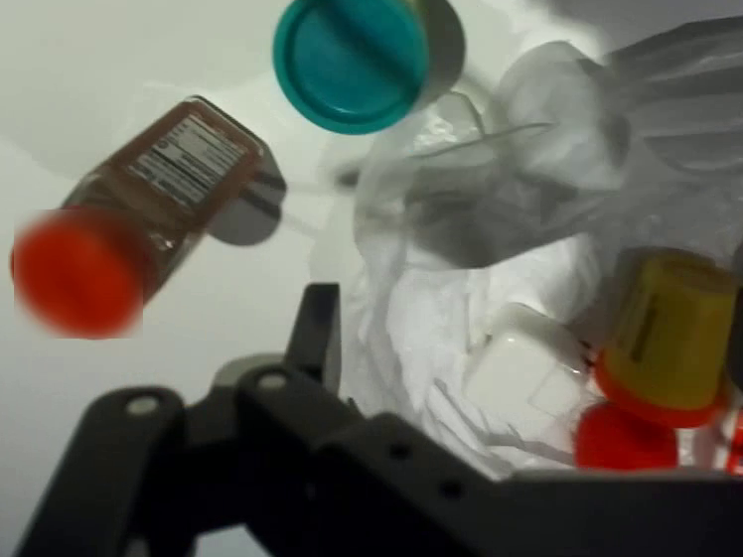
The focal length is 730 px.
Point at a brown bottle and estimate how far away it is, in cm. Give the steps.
Position in the image: (99, 253)
Opposite edges: (87, 175), (182, 256)
Size in pixels = √((182 − 87)² + (256 − 175)²) = 125 px
Physical size ≈ 4.1 cm
Depth = focal length × physical size ÷ size in pixels = 730 × 4.1 ÷ 125 = 23.9 cm
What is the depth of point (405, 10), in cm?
22.4
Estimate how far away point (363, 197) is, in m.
0.273
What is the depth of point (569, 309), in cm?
32.5
